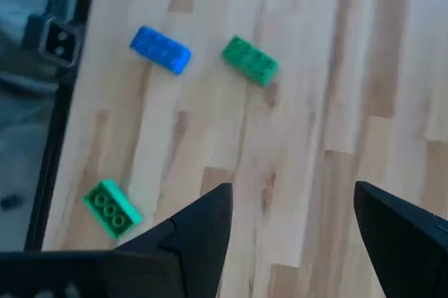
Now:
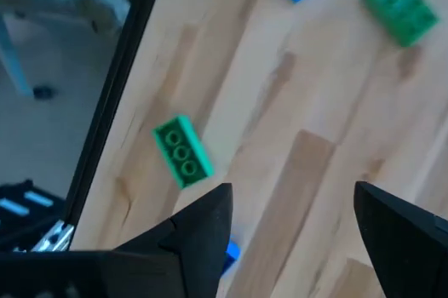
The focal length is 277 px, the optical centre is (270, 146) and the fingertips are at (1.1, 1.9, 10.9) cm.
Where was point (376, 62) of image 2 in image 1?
[247, 102]
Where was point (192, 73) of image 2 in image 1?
[110, 145]
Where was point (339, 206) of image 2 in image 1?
[251, 221]
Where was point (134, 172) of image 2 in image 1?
[75, 238]
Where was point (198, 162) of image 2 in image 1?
[125, 214]
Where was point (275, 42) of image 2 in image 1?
[169, 106]
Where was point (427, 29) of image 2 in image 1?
[270, 70]
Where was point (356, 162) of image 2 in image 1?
[255, 181]
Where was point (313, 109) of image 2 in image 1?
[210, 148]
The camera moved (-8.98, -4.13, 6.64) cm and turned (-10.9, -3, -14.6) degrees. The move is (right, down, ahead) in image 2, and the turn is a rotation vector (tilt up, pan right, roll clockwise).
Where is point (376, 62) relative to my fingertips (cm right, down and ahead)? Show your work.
In image 1: (247, 102)
Lens distortion: small
Without the rotation = (247, 102) rotated by (10.9, 3, 14.6) degrees = (280, 43)
Disparity in x = 280 - 376 = -96 px
Pixels from centre = 280 - 270 = 10 px
Depth = (focal length * move right - pixels from centre * move ahead) / disparity = (277 * (-8.98) - 10 * 6.64) / (-96) = (-2487.46 - 66.4) / (-96) = -2553.86 / (-96) = 26.6 cm
Right of the camera = (x - centre x) * depth / focal length = (376 - 270) * 26.6 / 277 = 10.2 cm
Down from the camera = (y - centre y) * depth / focal length = (62 - 146) * 26.6 / 277 = -8.1 cm
Offset = (right, down, depth) - fingertips = (10.2, -8.1, 26.6) - (1.1, 1.9, 10.9) = (9.1, -10.0, 15.7) cm
If I closed now, would that point be between the fingertips? no
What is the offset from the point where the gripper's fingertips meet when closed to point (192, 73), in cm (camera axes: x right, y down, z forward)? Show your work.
In image 1: (110, 145)
Lens distortion: small
Without the rotation = (110, 145) rotated by (10.9, 3, 14.6) degrees = (136, 54)
Disparity in x = 136 - 192 = -56 px
Pixels from centre = 136 - 270 = -134 px
Depth = (focal length * move right - pixels from centre * move ahead) / disparity = (277 * (-8.98) - (-134) * 6.64) / (-56) = (-2487.46 - (-889.76)) / (-56) = -1597.7 / (-56) = 28.5 cm
Right of the camera: about -8.2 cm
Down from the camera: about -7.6 cm
Offset = (right, down, depth) - fingertips = (-8.2, -7.6, 28.5) - (1.1, 1.9, 10.9) = (-9.3, -9.5, 17.6) cm
If I closed now, would that point be between the fingertips? no
